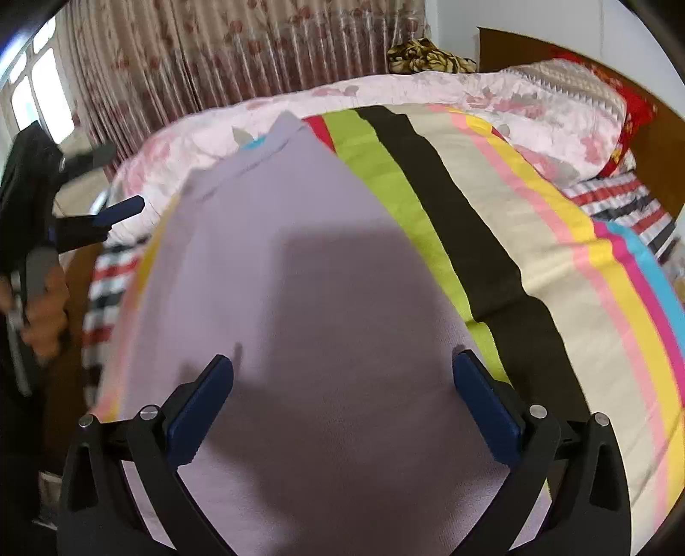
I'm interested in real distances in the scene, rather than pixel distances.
[request] dist the spot at 518,245 to the spot at 275,391?
[reply] 18.4 cm.
[request] Distance of the spot at 513,380 from the lens?
[reply] 11.3 cm.
[request] Say the depth of the spot at 542,232.
[reply] 16.6 cm.
